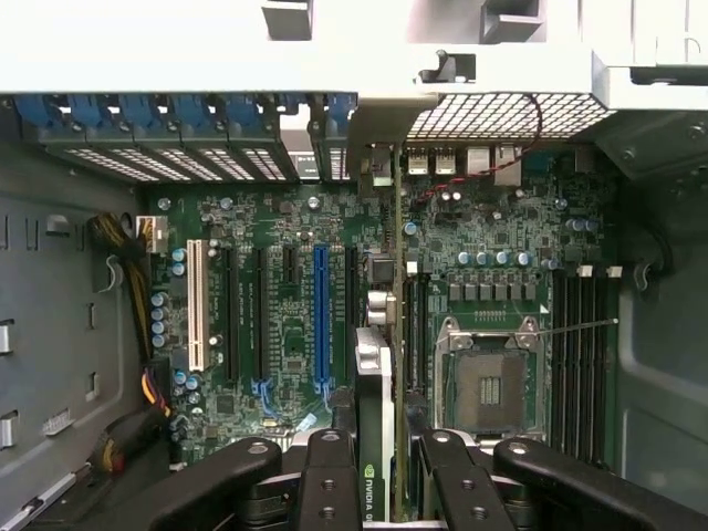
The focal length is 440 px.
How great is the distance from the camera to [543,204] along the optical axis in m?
0.297

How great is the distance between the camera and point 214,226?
290mm

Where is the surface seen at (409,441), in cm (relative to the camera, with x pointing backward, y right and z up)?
(-12.0, 1.6, -4.7)

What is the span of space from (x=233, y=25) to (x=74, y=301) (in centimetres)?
21.6

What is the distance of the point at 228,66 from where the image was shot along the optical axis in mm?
143

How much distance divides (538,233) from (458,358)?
0.101m

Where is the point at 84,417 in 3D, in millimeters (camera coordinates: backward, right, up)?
(-228, -142, -77)

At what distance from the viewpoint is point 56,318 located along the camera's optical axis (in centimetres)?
20.6

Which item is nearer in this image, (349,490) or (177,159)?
(349,490)

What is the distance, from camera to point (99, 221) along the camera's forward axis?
223 mm

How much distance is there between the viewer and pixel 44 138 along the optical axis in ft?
0.594

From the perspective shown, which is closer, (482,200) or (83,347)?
(83,347)

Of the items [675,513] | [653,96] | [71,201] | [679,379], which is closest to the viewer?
[675,513]

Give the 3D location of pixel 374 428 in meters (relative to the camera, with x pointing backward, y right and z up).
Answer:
(-0.129, 0.006, -0.047)

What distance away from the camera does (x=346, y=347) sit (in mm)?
293

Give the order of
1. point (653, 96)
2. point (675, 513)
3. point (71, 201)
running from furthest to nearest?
1. point (71, 201)
2. point (653, 96)
3. point (675, 513)

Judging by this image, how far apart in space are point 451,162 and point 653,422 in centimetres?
20.7

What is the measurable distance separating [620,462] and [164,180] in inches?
14.21

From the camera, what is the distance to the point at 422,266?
0.280 m

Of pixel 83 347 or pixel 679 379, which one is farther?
pixel 679 379

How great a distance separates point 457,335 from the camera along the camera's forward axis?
0.962 ft

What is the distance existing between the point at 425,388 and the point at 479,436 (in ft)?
0.167

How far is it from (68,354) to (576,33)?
0.388m
